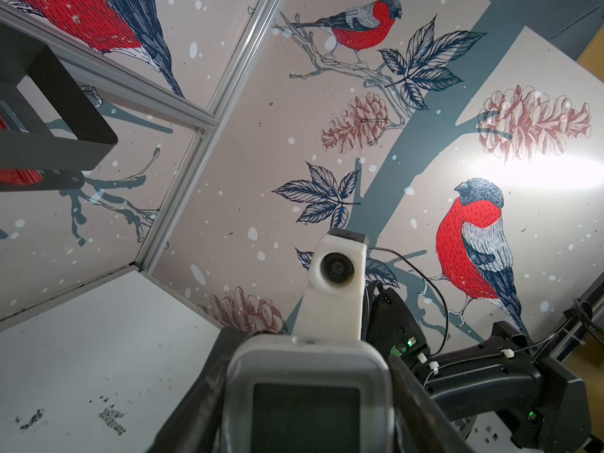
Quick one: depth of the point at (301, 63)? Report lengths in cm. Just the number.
60.4

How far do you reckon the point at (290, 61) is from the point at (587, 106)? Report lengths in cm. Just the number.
66.4

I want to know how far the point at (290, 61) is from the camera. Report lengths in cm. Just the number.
60.8

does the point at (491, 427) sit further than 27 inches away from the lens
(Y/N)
N.

